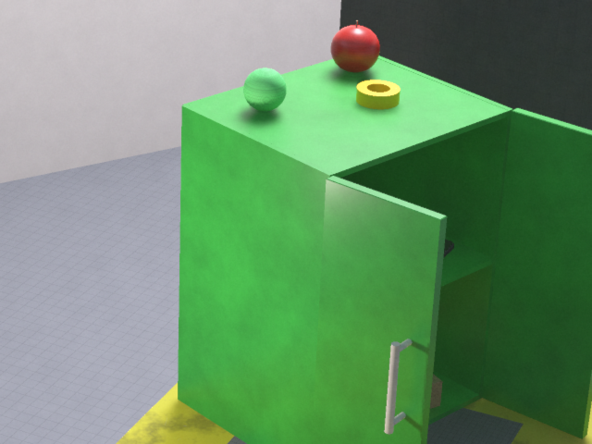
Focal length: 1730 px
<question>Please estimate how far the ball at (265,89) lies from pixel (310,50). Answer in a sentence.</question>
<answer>The straight-line distance between the ball at (265,89) and pixel (310,50) is 10 ft.</answer>
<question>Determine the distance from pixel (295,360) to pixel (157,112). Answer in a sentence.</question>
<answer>Between pixel (295,360) and pixel (157,112), the distance is 10 ft.</answer>
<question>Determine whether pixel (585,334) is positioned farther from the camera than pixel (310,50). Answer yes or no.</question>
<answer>no</answer>
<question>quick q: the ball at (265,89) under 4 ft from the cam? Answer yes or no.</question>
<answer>no</answer>
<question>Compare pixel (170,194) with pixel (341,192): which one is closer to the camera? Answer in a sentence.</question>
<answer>Of pixel (170,194) and pixel (341,192), nearest the camera position is pixel (341,192).</answer>
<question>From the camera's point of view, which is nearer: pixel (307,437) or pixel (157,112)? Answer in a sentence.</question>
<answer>Of the two, pixel (307,437) and pixel (157,112), the one nearest the camera is pixel (307,437).</answer>
